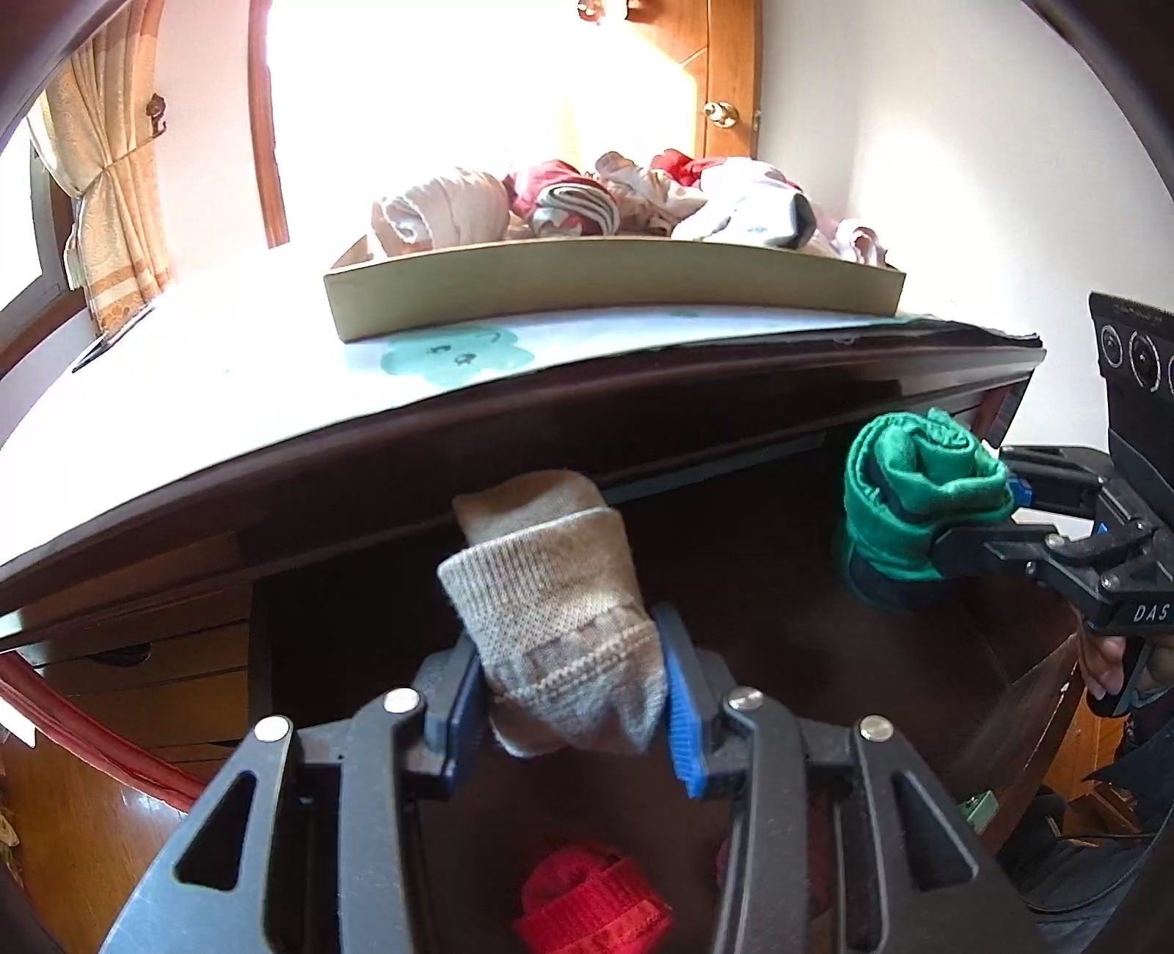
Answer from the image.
| the beige knit garment near x=548, y=601 est. width | 1.5 in |
| closest between the beige knit garment near x=548, y=601 and the shallow olive tray | the beige knit garment |
| real distance the beige knit garment near x=548, y=601 to the shallow olive tray near x=495, y=279 | 4.5 in |
